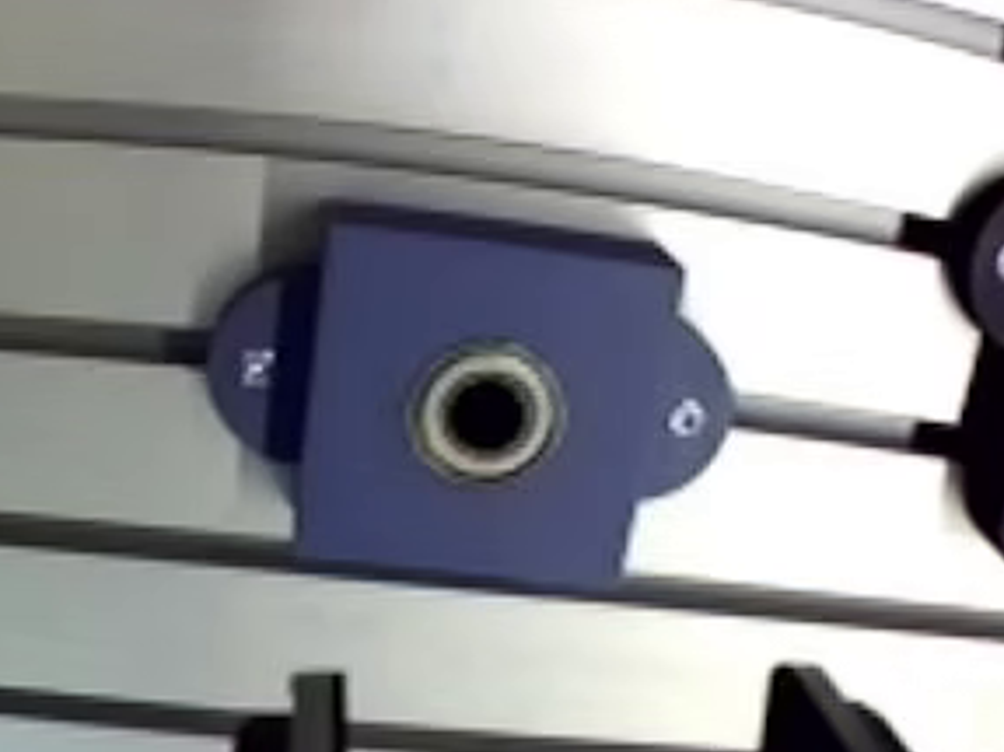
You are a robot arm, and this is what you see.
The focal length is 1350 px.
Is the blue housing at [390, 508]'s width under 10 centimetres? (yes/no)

yes

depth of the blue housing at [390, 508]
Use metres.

0.291 metres

